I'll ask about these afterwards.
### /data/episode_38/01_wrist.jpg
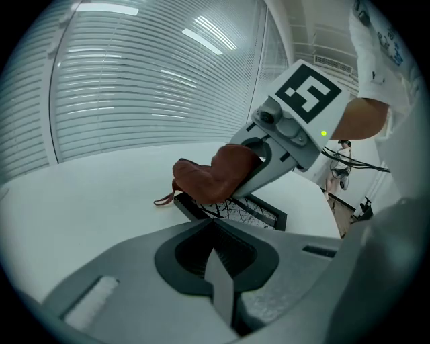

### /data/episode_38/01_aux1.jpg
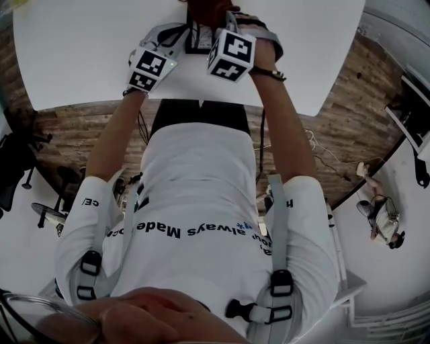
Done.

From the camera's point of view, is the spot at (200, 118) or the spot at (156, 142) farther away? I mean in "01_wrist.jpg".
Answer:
spot at (200, 118)
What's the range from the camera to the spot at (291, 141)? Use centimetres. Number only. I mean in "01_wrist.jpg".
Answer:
9.9
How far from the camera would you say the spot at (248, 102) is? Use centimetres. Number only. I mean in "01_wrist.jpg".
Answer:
74.6
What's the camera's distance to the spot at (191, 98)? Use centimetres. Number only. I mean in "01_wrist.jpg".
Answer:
42.8
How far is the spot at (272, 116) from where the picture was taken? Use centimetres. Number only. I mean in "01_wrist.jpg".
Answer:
10.0
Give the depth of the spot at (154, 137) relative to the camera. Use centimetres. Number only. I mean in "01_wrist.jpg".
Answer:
38.5
